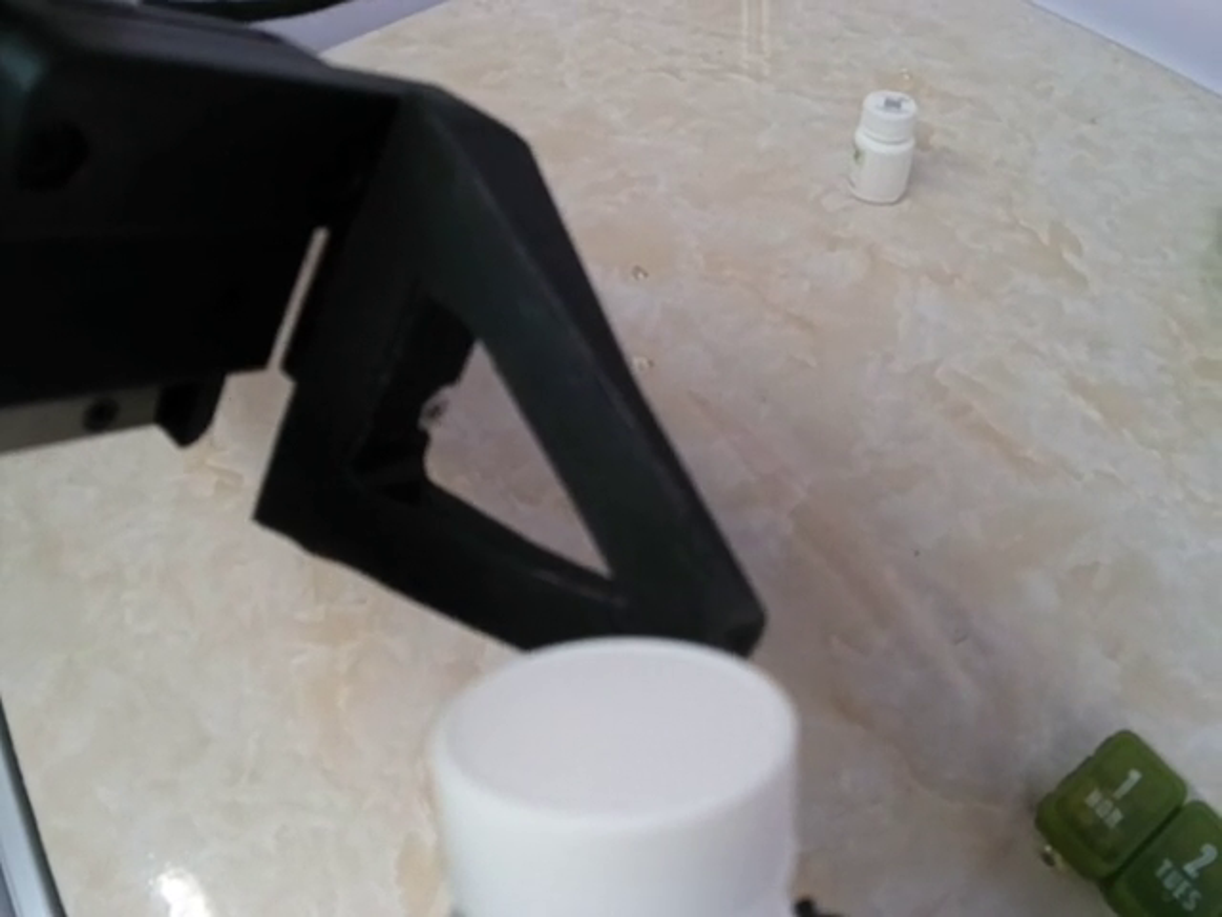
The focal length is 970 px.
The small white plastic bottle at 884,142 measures 1.1 inches across.
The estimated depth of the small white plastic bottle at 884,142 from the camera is 17.2 inches.
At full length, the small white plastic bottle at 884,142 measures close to 2.2 inches.
